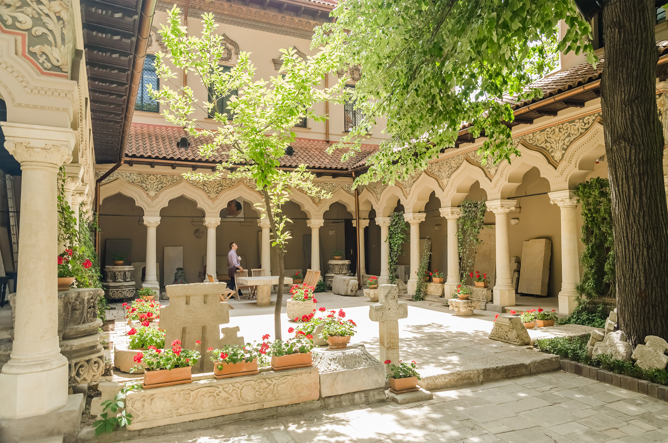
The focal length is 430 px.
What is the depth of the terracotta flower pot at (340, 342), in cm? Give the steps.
Opposite edges: (326, 340), (350, 340)
Real size: about 27.2 cm
Size in pixels = 350 - 326 = 24 px
Depth = focal length * real size / size in pixels = 430 * 27.2 / 24 = 487.3 cm
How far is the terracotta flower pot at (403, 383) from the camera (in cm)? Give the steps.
Opposite edges: (389, 384), (417, 382)
Real size: about 30.1 cm
Size in pixels = sqrt((417 - 389)^2 + (384 - 382)^2) = 28 px
Depth = focal length * real size / size in pixels = 430 * 30.1 / 28 = 462.2 cm
